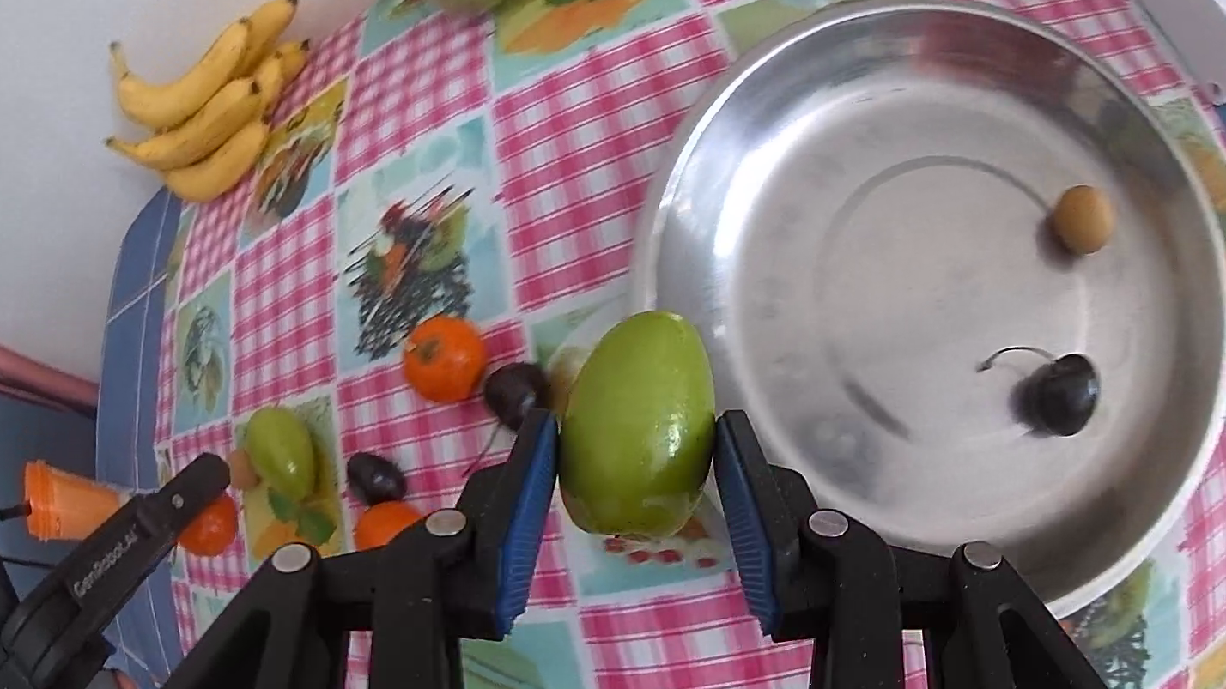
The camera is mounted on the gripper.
What's the length of the vector from the dark cherry at x=1060, y=394 to the green fruit at x=636, y=440?
0.141 metres

To grasp the green fruit at x=636, y=440, what opening width is needed?
0.034 metres

how long the green fruit at x=636, y=440 is?
0.052 metres

Can you tell me whether the green fruit at x=636, y=440 or the metal tray is closer to the camera?
the green fruit

